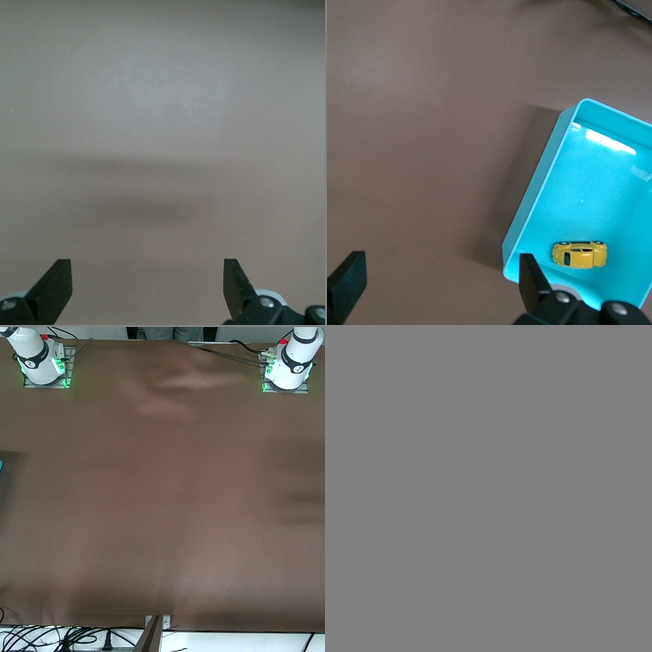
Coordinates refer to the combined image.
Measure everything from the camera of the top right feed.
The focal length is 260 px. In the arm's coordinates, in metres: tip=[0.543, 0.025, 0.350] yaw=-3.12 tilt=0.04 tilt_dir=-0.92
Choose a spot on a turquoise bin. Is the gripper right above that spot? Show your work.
Turquoise bin: at (534, 197)
Where the gripper would land: (459, 178)
Offset right in the picture ≈ 0.127 m
Offset up in the picture ≈ -0.021 m
Picture right, in the arm's axes = (cos(yaw), sin(yaw)) = (cos(-3.12), sin(-3.12)) = (-1.000, -0.022)
Picture up, in the arm's axes = (-sin(yaw), cos(yaw)) = (0.022, -1.000)
Move = offset right * picture right + offset up * picture up = 0.127 * (-1.000, -0.022) + (-0.021) * (0.022, -1.000) = (-0.127, 0.018) m
New position = tip + move = (0.543, 0.025) + (-0.127, 0.018) = (0.416, 0.043) m
Distance to move = sqrt((-0.127)^2 + 0.018^2) = 0.128 m
Lined up (within 0.02 m)? 0.128 >= 0.02, so no
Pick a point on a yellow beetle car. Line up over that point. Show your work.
Yellow beetle car: at (579, 254)
Where the gripper would land: (459, 178)
Offset right in the picture ≈ 0.228 m
Offset up in the picture ≈ -0.145 m
Picture right, in the arm's axes = (cos(yaw), sin(yaw)) = (cos(-3.12), sin(-3.12)) = (-1.000, -0.022)
Picture up, in the arm's axes = (-sin(yaw), cos(yaw)) = (0.022, -1.000)
Move = offset right * picture right + offset up * picture up = 0.228 * (-1.000, -0.022) + (-0.145) * (0.022, -1.000) = (-0.231, 0.140) m
New position = tip + move = (0.543, 0.025) + (-0.231, 0.140) = (0.312, 0.165) m
Distance to move = sqrt((-0.231)^2 + 0.140^2) = 0.270 m
Lined up to begin with (within 0.02 m)? 0.270 >= 0.02, so no
